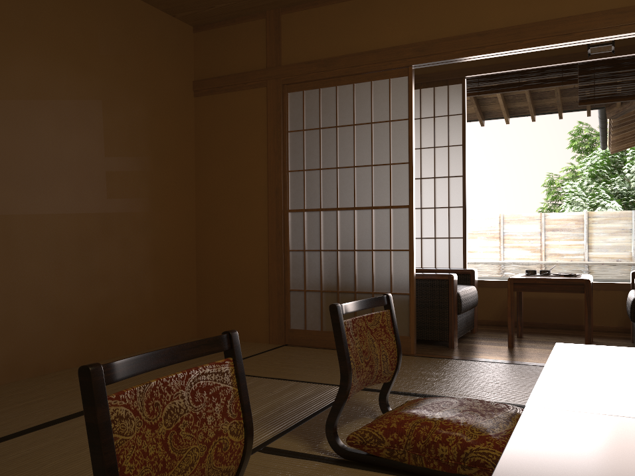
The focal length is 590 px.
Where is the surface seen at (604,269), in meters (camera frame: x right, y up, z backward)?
(4.07, -0.44, -8.37)

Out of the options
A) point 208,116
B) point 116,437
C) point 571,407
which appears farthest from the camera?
point 208,116

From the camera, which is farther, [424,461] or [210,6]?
[210,6]

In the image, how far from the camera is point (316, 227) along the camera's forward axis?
800cm

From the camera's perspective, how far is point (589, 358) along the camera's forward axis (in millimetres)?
2019

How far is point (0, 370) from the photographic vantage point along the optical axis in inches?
126

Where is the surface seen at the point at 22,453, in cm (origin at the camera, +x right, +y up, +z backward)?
(-108, -79, -214)

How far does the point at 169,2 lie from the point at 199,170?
4.09ft

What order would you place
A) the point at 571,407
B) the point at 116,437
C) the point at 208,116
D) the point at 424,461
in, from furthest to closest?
1. the point at 208,116
2. the point at 424,461
3. the point at 571,407
4. the point at 116,437

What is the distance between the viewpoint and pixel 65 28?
11.9 feet

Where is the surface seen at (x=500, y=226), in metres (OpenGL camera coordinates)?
(3.46, 0.23, -11.18)

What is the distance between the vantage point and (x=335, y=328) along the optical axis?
81.7 inches

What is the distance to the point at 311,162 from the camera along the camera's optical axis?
8213 millimetres

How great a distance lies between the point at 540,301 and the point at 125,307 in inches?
136

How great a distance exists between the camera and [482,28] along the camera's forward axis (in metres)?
3.75

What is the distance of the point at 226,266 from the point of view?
4.60 m

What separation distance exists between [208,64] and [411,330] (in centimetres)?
261

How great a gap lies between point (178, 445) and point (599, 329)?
4.57 metres

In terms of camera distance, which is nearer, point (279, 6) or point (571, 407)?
point (571, 407)

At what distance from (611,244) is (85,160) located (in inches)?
371

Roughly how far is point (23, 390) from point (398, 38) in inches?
123

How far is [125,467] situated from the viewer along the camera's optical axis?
3.58 ft

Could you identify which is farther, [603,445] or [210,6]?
[210,6]
